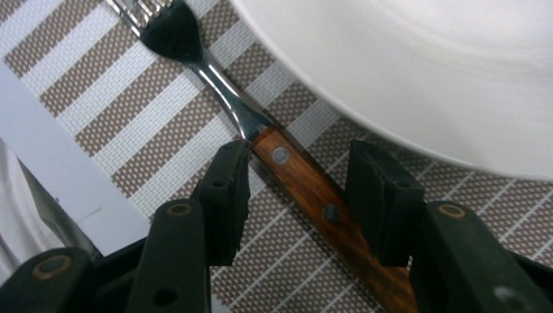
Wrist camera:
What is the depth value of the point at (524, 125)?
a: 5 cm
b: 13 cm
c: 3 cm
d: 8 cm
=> d
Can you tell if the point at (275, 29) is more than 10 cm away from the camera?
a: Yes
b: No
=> b
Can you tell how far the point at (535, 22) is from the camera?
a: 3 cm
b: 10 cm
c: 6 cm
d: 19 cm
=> b
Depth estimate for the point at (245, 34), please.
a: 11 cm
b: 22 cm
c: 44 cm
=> a
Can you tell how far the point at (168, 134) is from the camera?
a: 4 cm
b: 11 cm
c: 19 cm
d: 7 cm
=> b
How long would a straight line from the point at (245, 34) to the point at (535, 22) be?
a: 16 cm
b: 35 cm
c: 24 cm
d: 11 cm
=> d
